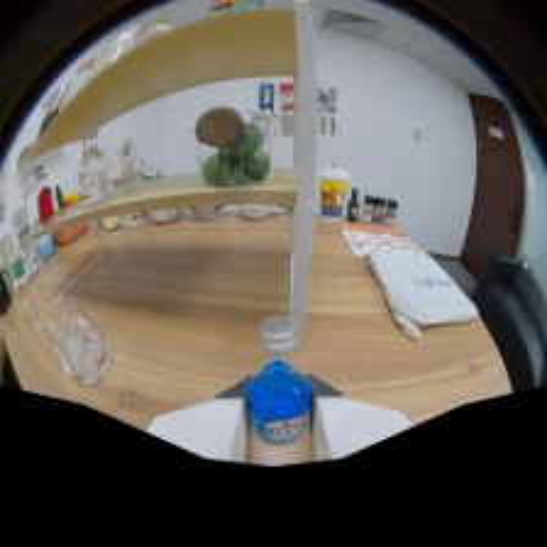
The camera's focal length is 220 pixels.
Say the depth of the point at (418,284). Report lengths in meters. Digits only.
0.283

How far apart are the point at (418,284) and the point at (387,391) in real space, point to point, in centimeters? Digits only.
19.6

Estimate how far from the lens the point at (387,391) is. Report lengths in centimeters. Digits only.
16.4

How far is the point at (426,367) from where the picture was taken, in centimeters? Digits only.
17.8

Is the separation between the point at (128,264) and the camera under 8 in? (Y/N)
N

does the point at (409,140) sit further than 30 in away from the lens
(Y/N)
Y

